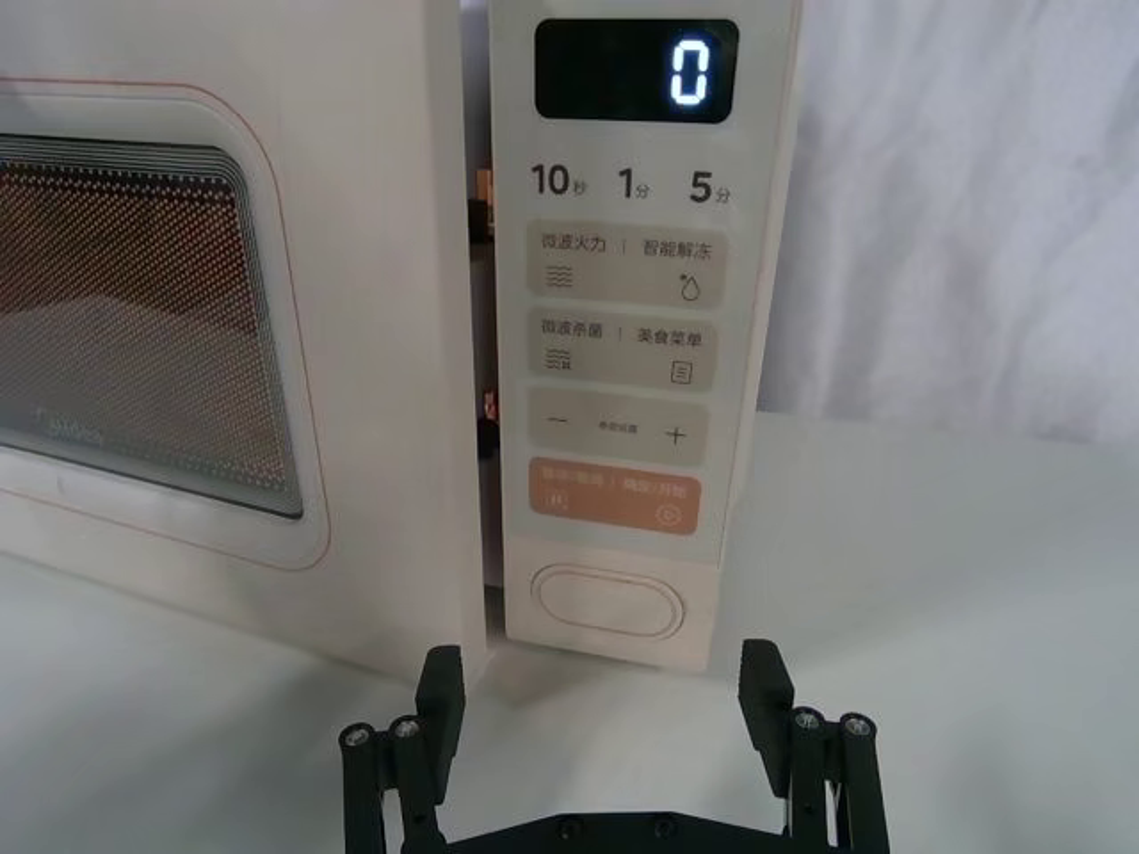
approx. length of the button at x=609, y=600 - 2.3 inches
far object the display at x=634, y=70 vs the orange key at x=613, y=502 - the orange key
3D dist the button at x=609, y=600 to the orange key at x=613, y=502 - 1.7 inches
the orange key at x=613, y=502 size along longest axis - 2.3 inches
